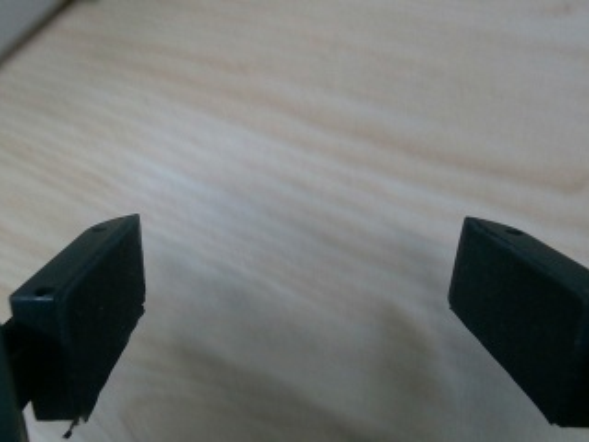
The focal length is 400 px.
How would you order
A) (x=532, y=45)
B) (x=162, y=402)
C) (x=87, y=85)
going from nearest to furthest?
1. (x=162, y=402)
2. (x=87, y=85)
3. (x=532, y=45)

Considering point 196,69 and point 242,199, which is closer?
point 242,199

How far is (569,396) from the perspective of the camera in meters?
0.070

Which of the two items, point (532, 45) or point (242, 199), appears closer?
point (242, 199)

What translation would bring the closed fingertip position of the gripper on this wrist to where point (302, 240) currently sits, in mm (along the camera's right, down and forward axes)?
(4, 0, 16)

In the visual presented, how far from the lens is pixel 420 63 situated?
0.173m

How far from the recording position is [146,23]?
181 millimetres

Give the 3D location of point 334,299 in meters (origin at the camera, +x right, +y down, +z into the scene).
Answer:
(0.011, 0.023, 0.120)

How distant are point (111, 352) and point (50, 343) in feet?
0.052

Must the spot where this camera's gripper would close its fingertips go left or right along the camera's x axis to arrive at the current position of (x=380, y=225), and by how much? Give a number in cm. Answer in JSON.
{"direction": "right", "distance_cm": 2.9}

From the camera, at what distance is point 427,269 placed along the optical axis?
4.96 inches

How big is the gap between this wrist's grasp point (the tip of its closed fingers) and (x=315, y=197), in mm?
29

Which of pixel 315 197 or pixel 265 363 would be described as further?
pixel 315 197

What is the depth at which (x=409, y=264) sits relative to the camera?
0.415ft

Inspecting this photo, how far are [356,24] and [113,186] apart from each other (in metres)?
0.130

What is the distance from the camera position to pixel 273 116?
6.05 inches

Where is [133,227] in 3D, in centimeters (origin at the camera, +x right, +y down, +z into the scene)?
(-3.5, 0.1, 8.5)

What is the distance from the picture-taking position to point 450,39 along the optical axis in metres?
0.182

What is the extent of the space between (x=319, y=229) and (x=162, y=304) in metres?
0.054

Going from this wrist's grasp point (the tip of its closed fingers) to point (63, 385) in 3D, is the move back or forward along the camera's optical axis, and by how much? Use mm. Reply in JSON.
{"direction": "back", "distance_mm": 51}

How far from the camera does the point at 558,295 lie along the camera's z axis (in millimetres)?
70

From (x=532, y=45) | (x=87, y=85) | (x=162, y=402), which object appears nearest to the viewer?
(x=162, y=402)

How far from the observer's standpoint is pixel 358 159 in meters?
0.145

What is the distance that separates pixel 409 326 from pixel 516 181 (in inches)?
2.65

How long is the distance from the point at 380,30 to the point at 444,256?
0.366ft

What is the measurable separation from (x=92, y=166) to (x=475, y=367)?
0.452 feet

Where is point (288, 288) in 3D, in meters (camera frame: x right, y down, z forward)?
(-0.002, 0.020, 0.121)
